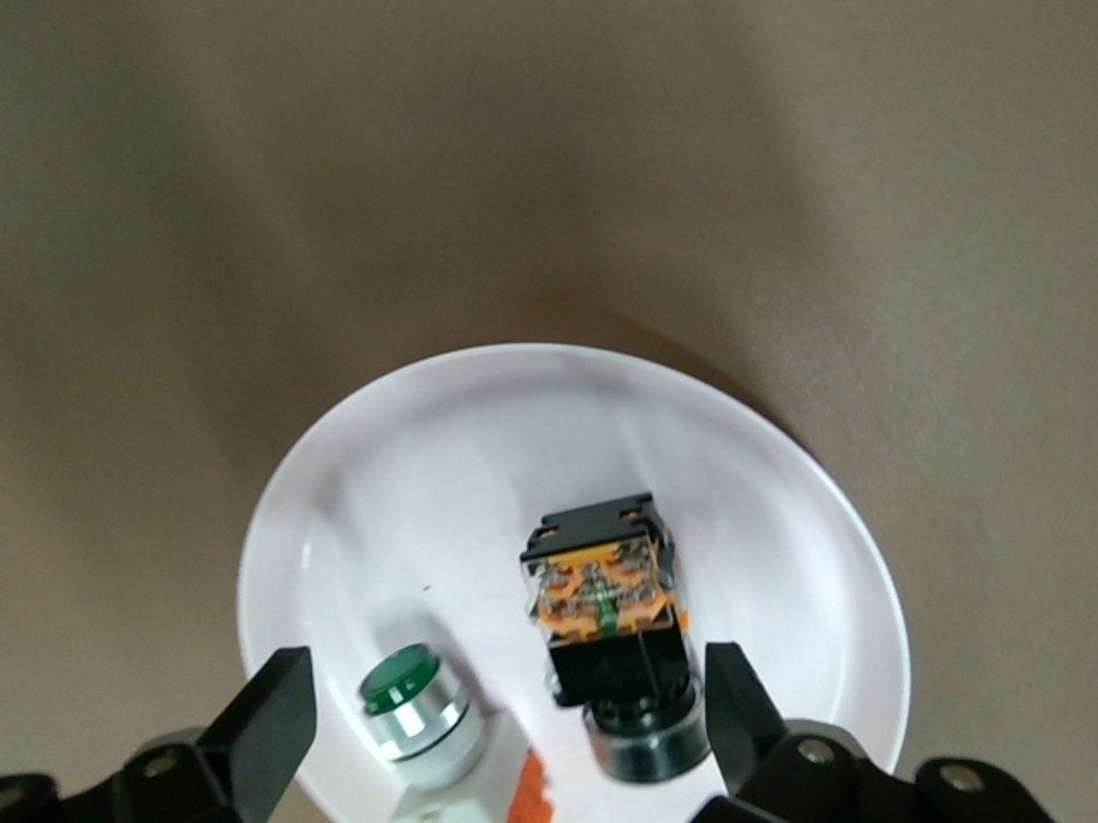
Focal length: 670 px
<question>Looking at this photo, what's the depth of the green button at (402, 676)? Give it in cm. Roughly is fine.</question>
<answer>18</answer>
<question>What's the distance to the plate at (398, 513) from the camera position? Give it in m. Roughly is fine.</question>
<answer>0.19</answer>
